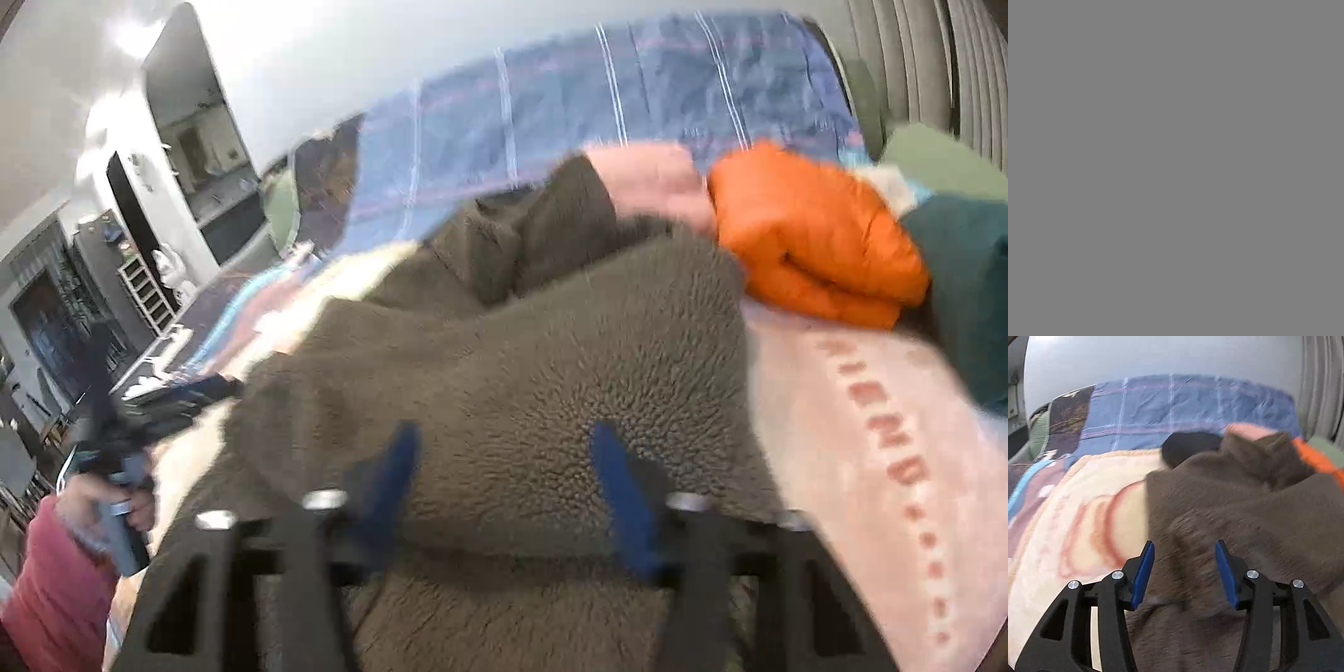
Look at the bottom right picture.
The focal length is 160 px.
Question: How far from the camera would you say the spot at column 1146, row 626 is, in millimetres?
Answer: about 121 millimetres

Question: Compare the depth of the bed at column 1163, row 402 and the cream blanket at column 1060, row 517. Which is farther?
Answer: the bed

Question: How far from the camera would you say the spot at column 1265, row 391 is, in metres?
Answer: about 0.827 metres

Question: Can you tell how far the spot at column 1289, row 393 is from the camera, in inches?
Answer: about 35.7 inches

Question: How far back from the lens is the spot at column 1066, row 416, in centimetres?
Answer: about 81.4 centimetres

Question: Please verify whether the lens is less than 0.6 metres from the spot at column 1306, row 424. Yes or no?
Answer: no

